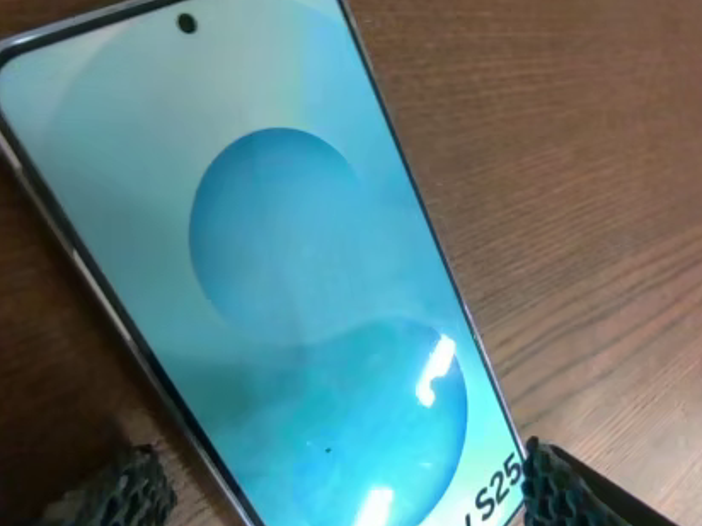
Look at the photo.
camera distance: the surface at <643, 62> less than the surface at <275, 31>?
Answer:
no
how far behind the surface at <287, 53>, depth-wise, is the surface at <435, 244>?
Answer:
around 2.5cm
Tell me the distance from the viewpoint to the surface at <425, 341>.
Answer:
around 13.0cm
